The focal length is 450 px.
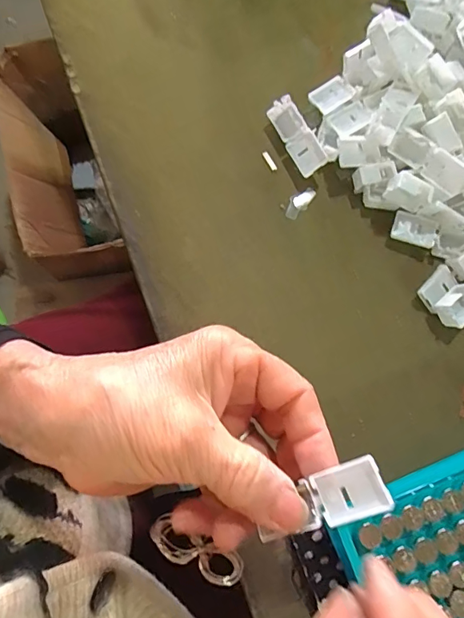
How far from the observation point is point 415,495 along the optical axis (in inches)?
9.01

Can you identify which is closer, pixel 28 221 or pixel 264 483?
pixel 264 483

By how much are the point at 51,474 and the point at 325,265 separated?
22.1 centimetres

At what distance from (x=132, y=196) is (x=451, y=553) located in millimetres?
271

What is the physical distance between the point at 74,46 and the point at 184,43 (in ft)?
0.261

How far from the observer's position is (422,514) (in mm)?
224

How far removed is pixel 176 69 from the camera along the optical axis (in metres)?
0.327

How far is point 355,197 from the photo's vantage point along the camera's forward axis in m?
0.306

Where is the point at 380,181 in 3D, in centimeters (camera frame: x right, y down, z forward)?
(9.8, -8.4, 29.7)

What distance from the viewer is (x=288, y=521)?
17.2 centimetres

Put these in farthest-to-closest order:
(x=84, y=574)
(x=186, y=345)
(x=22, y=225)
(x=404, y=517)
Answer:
(x=22, y=225) → (x=84, y=574) → (x=404, y=517) → (x=186, y=345)

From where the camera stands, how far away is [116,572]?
266 millimetres

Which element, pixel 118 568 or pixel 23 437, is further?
pixel 118 568

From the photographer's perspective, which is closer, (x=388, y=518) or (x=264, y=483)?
(x=264, y=483)

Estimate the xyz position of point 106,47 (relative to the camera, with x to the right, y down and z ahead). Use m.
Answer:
(-0.092, -0.192, 0.330)

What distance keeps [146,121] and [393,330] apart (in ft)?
0.718

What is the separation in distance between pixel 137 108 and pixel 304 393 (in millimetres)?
238

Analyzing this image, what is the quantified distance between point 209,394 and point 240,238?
0.141 metres

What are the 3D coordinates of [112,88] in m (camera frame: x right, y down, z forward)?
(-0.086, -0.159, 0.324)

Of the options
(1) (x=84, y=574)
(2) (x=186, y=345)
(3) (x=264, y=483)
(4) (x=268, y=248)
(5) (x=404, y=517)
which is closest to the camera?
(3) (x=264, y=483)

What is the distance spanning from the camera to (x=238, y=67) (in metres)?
0.320

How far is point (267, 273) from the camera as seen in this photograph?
295mm

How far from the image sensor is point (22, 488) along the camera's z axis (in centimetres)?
26.8
